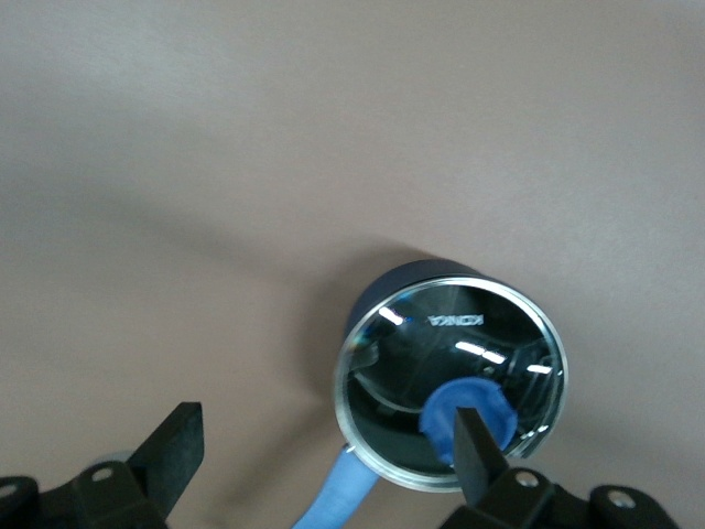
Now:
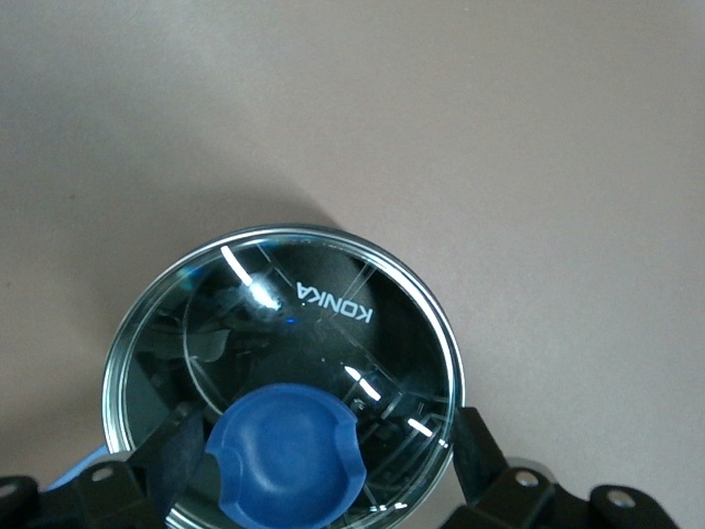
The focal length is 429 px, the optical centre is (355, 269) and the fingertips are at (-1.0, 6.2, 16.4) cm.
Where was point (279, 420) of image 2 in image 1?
[452, 401]
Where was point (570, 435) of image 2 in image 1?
[660, 336]
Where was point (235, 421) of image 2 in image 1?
[431, 410]
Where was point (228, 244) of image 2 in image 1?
[380, 307]
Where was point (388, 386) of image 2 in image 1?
[506, 351]
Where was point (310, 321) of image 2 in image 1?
[445, 337]
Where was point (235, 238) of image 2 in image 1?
[380, 305]
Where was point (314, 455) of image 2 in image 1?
[481, 415]
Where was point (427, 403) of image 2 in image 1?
[538, 350]
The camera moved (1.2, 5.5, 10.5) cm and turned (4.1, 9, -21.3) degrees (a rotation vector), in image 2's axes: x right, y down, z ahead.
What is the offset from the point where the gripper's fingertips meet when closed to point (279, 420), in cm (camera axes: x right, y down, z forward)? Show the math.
Same point in image 1: (452, 401)
Lens distortion: small
Without the rotation = (452, 401) rotated by (-4.1, -9, 21.3) degrees = (326, 447)
Disparity in x = 326 − 279 = 47 px
Pixels from centre = 326 − 355 = -29 px
Depth = (focal length × move right − pixels from centre × move ahead) / disparity = (429 × 1.2 − (-29) × 10.5) / 47 = (514.8 − (-304.5)) / 47 = 819.3 / 47 = 17.4 cm
Right of the camera = (x − centre x) × depth / focal length = (279 − 355) × 17.4 / 429 = -3.1 cm
Down from the camera = (y − centre y) × depth / focal length = (420 − 269) × 17.4 / 429 = 6.1 cm
From the fingertips = (right, down, depth) − fingertips = (-3.1, 6.1, 17.4) − (-1.0, 6.2, 16.4) = (-2.1, -0.1, 1.0) cm
Between the fingers? maybe
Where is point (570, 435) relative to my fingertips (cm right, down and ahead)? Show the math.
Same point in image 1: (660, 336)
Lens distortion: small
Without the rotation = (660, 336) rotated by (-4.1, -9, 21.3) degrees = (529, 448)
Disparity in x = 529 − 570 = -41 px
Pixels from centre = 529 − 355 = 174 px
Depth = (focal length × move right − pixels from centre × move ahead) / disparity = (429 × 1.2 − 174 × 10.5) / (-41) = (514.8 − 1827) / (-41) = -1312.2 / (-41) = 32.0 cm
Right of the camera ≈ 16.2 cm
Down from the camera ≈ 12.6 cm
From the fingertips = (right, down, depth) − fingertips = (16.2, 12.6, 32.0) − (-1.0, 6.2, 16.4) = (17.2, 6.4, 15.6) cm
Between the fingers? no
